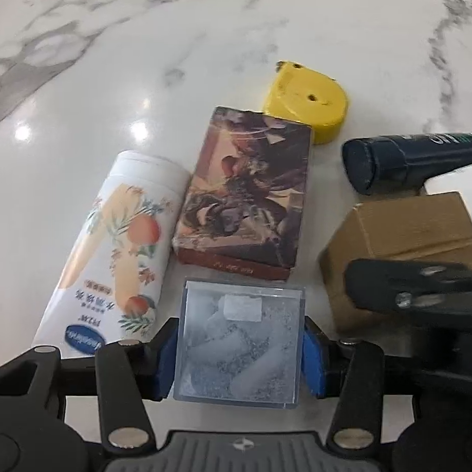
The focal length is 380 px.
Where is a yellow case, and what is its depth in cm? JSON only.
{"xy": [302, 94], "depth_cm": 21.5}
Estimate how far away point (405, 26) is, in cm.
29.8
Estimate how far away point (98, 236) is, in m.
0.165
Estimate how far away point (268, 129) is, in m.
0.197
